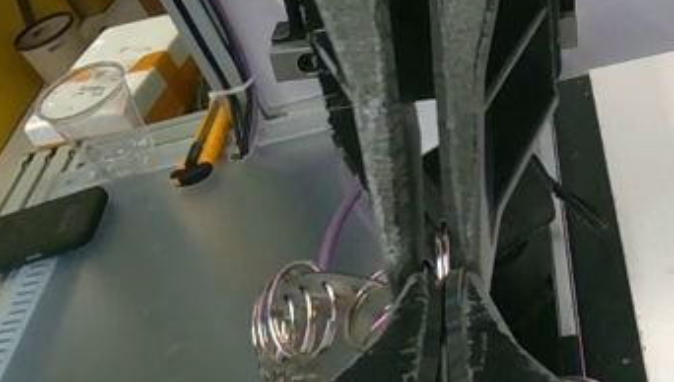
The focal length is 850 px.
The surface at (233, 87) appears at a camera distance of 83.4 cm.
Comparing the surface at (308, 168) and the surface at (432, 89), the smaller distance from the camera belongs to the surface at (432, 89).
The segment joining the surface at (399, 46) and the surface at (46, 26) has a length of 282.5 cm.
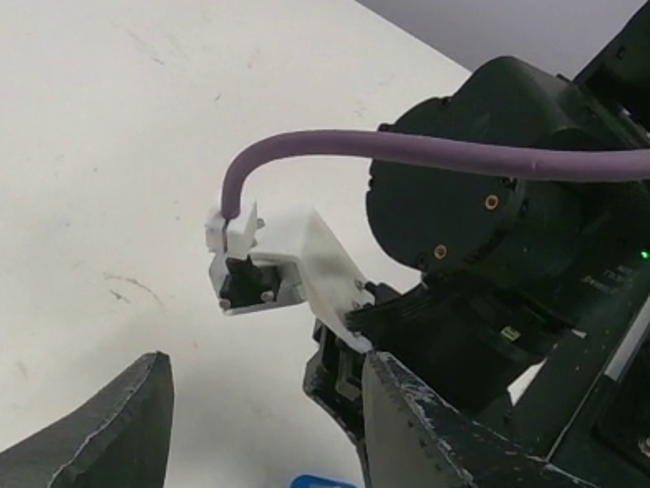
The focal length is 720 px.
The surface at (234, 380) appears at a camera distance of 43.3 cm.
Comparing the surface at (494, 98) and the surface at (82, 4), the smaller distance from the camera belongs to the surface at (494, 98).
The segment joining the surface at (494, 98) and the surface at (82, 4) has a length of 56.0 cm.
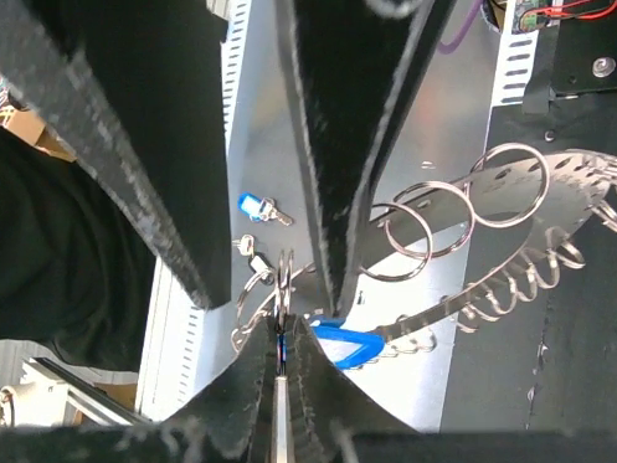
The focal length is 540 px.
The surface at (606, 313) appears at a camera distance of 36.5 cm.
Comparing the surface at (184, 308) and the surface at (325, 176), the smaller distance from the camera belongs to the surface at (325, 176).
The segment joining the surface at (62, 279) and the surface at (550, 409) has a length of 80.0 cm.
